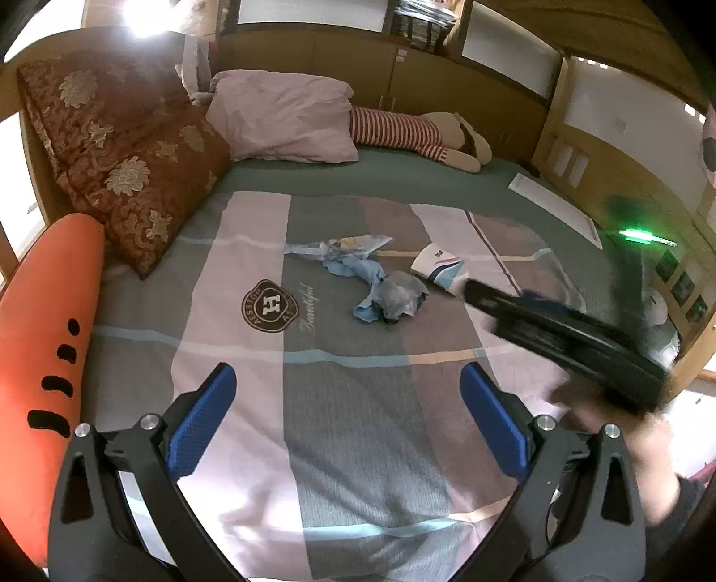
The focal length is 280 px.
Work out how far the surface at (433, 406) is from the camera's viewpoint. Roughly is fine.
28 centimetres
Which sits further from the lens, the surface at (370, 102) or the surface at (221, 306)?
the surface at (370, 102)
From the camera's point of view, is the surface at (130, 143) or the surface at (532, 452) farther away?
the surface at (130, 143)
